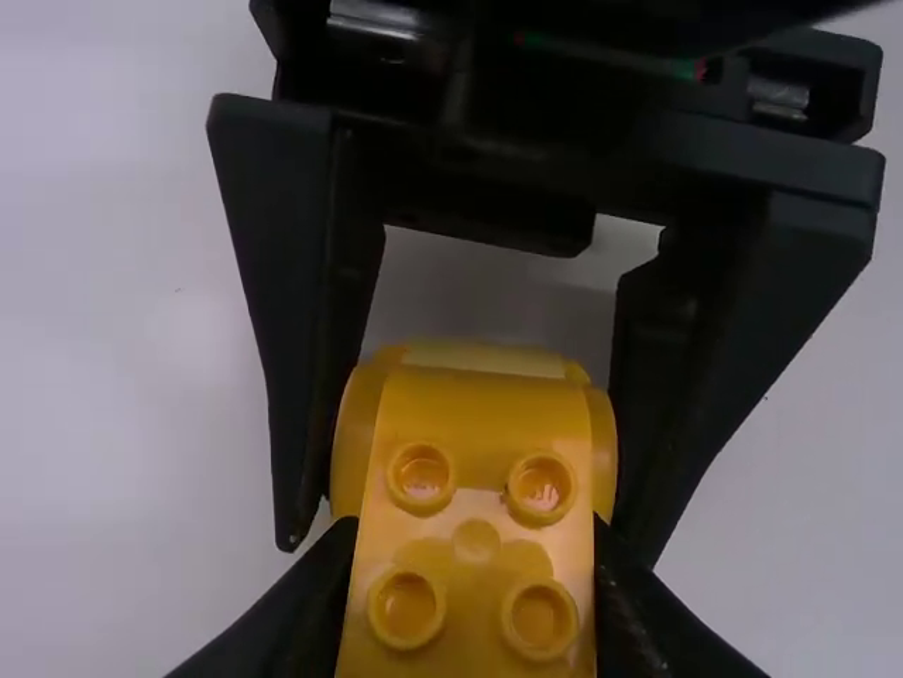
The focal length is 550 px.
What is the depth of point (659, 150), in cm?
8.1
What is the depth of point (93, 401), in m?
0.14
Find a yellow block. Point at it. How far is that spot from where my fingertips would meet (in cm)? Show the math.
Where the fingertips would meet: at (466, 544), depth ≈ 9.5 cm
Yellow block: at (476, 466), depth ≈ 8.1 cm
Forward = object depth − fingertip depth = 8.1 − 9.5 = -1.4 cm
Right of the fingertips ≈ 0.1 cm
Down from the fingertips ≈ -1.6 cm
Straight-line distance = √(forward² + right² + down²) = √((-1.4)² + 0.1² + (-1.6)²) = 2.1 cm
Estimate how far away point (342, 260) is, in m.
0.09
